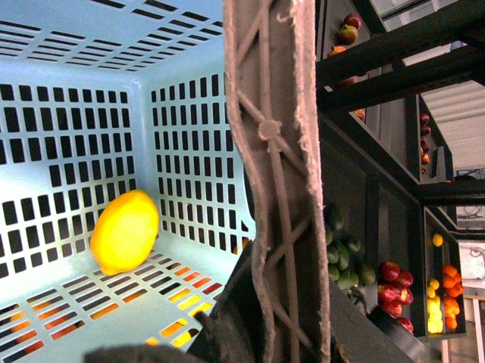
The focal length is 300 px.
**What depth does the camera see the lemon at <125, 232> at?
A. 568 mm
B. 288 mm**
B

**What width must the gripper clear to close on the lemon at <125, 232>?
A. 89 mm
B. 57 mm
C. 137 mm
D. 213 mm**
B

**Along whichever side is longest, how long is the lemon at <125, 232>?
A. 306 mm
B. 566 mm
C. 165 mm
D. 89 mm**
D

